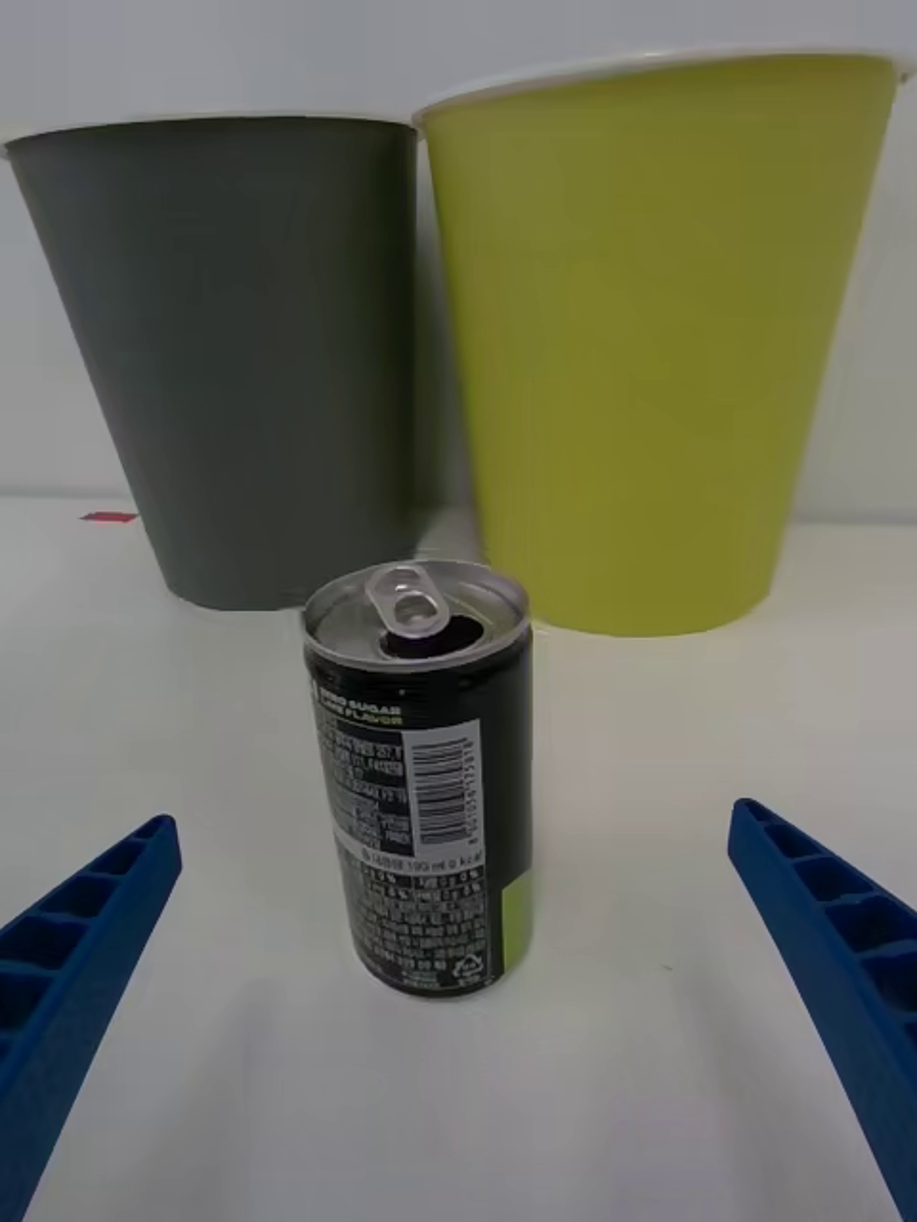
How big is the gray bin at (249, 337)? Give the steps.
Actual size ≈ 23.0 cm
Edge pixels: (212, 119), (212, 606)
Apparent size = 606 - 119 = 487 px
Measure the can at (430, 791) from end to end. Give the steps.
Actual size ≈ 11.0 cm
Edge pixels: (411, 561), (447, 995)
Apparent size = √((447 - 411)² + (995 - 561)²) = 435 px
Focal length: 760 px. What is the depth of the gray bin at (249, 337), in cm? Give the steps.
Distance from the camera = focal length × actual size / apparent size = 760 × 23.0 / 487 = 35.9 cm
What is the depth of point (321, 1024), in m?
0.189
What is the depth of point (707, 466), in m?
0.322
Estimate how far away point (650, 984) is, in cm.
19.4
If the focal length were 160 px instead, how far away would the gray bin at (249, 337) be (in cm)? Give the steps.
Distance from the camera = focal length × actual size / apparent size = 160 × 23.0 / 487 = 7.6 cm
